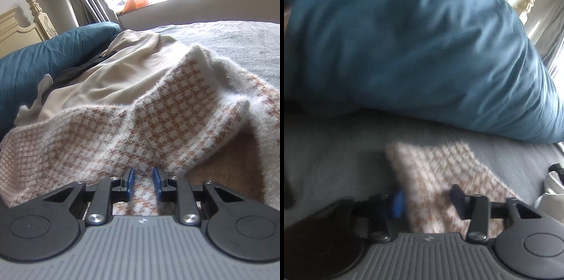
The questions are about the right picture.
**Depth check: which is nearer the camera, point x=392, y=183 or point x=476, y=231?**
point x=476, y=231

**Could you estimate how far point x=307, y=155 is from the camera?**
14.9 centimeters

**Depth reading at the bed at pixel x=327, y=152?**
16.1 centimeters

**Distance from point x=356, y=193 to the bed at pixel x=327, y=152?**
5.7 centimeters

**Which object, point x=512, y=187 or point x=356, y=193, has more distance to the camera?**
point x=512, y=187

